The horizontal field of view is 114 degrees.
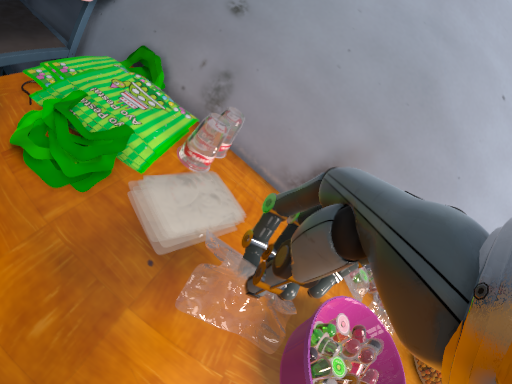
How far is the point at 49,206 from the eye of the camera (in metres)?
0.209

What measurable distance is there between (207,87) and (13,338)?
51.9cm

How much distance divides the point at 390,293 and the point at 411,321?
11 millimetres

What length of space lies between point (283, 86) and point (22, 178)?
0.444 metres

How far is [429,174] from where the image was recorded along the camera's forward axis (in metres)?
0.435

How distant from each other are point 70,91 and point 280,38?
38.0 cm

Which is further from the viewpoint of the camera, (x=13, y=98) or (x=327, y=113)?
(x=327, y=113)

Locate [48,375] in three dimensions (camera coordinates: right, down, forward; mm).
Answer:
(-161, 143, 115)

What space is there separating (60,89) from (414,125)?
0.621m

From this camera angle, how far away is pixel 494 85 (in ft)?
1.035

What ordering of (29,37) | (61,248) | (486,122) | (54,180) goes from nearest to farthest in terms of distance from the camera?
(61,248) < (54,180) < (486,122) < (29,37)

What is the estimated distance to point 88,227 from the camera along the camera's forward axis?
23.0cm

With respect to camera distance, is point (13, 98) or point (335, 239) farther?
point (13, 98)

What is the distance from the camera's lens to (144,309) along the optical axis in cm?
21.5

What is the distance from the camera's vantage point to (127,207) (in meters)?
0.282

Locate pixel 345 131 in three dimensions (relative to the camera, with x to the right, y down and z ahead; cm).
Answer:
(17.0, -11.5, 45.8)

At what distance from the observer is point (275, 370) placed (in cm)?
25.0

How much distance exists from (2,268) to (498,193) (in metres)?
0.806

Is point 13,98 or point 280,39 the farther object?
point 280,39

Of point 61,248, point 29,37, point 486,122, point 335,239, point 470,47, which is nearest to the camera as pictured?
point 335,239

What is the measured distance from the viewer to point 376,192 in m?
0.094

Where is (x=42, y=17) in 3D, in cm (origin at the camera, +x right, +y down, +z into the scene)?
(-75.8, -62.0, 52.9)

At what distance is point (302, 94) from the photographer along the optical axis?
453 mm
